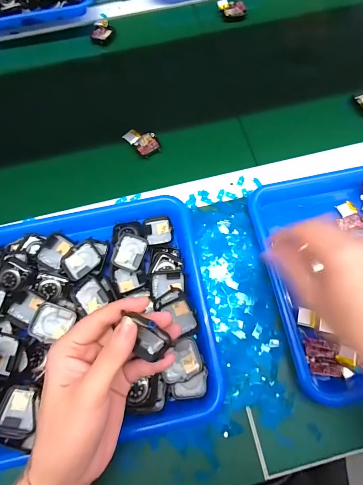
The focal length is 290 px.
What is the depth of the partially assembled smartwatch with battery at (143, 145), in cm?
44.1
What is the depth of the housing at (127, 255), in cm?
35.9
